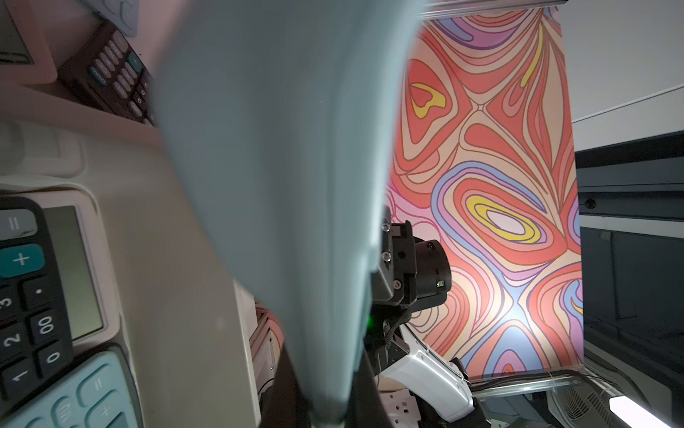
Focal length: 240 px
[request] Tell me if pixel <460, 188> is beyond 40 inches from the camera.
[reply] no
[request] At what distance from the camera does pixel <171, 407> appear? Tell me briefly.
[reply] From the viewpoint of this photo, pixel <171, 407> is 9 inches away.
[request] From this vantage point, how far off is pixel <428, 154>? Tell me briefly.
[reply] Pixel <428, 154> is at a depth of 26 inches.
